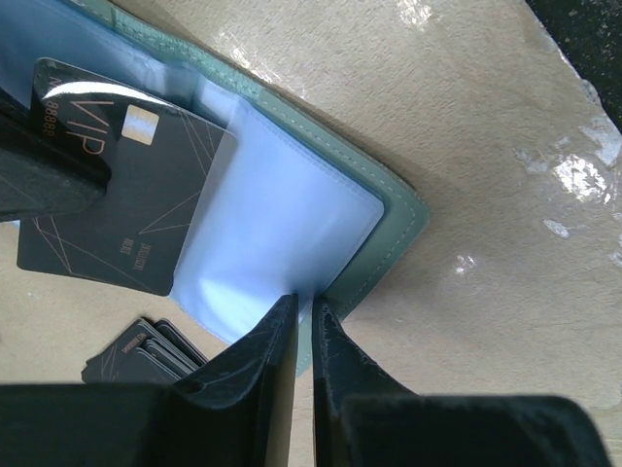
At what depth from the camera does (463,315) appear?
0.134 m

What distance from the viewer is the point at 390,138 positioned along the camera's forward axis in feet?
0.368

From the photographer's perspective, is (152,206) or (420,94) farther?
(152,206)

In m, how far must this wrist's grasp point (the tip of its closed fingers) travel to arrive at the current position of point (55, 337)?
0.166

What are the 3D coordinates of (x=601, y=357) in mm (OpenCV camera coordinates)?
(91, 39, 125)

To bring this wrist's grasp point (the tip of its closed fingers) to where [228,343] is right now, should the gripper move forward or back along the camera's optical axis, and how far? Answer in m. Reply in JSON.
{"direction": "forward", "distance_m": 0.029}

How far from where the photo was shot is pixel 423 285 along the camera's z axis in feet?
0.438

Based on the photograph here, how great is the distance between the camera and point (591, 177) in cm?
10.0

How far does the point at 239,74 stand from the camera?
115mm

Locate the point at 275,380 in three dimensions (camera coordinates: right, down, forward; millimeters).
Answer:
(-7, 28, 78)

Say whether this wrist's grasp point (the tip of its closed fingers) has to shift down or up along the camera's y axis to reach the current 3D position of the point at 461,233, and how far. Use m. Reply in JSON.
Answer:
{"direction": "up", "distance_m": 0.025}

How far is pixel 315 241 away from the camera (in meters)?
0.132

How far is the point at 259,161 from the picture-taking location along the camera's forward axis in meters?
0.125

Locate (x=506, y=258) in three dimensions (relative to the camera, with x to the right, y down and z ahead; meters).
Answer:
(0.057, 0.007, 0.119)

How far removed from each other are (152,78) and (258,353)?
0.083 metres

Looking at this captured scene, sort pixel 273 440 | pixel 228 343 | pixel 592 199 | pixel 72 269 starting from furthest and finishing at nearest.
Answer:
pixel 228 343 > pixel 72 269 > pixel 592 199 > pixel 273 440

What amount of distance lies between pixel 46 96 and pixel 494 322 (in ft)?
0.475

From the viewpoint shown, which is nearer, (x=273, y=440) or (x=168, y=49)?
(x=273, y=440)

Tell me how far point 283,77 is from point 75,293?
0.512 feet

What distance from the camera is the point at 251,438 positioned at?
0.178 ft

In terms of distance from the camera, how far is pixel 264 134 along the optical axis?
0.393 ft

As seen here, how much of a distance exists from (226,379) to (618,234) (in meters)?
0.103

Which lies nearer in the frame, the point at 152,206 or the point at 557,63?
the point at 557,63

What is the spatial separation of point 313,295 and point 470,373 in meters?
0.063

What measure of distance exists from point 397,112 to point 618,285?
78 millimetres

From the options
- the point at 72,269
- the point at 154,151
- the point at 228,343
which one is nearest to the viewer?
the point at 154,151

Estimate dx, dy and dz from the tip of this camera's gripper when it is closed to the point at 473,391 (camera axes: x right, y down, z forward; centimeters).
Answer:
(6.2, 3.3, 0.2)
